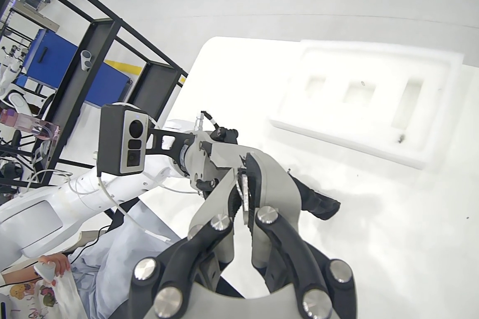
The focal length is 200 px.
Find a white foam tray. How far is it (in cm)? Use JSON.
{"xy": [439, 64], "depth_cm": 31.1}
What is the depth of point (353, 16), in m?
1.06
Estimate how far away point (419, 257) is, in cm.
30.2
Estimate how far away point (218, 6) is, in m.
1.64
